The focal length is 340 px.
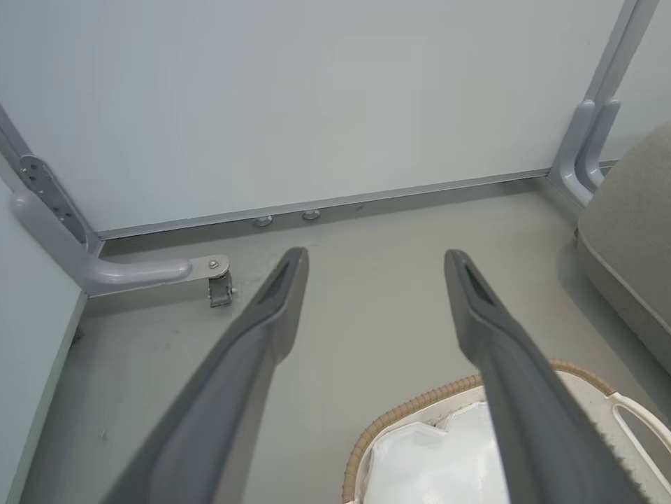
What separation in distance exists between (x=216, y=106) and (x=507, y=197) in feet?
2.013

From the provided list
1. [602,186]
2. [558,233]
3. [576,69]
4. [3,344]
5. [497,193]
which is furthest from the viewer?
[497,193]

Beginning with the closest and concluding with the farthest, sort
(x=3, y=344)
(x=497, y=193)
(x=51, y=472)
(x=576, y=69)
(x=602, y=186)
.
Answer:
(x=3, y=344), (x=51, y=472), (x=602, y=186), (x=576, y=69), (x=497, y=193)

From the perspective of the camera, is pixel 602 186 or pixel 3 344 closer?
pixel 3 344

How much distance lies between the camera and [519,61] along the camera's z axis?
20.05 inches

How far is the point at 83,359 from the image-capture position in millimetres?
507

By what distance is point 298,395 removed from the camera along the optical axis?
1.514ft

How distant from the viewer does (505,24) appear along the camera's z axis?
46.6 centimetres

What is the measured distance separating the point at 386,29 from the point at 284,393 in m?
0.505

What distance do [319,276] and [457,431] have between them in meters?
0.327

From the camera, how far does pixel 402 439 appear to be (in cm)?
32.3

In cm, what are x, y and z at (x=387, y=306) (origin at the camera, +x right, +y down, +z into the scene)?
(8.5, 8.7, 55.1)

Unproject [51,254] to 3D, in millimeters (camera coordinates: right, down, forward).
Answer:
(-341, 3, 432)

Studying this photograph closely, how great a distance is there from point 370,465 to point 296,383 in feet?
0.629

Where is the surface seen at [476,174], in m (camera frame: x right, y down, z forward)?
(0.280, -0.154, 0.655)

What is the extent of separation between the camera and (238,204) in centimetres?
59.2

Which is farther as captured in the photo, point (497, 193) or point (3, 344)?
point (497, 193)

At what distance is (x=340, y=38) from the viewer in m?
0.441

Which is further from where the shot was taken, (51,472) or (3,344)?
(51,472)

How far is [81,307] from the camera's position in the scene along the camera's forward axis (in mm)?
477

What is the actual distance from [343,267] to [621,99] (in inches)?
24.71

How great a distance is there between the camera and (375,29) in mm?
440

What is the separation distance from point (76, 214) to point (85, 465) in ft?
1.119
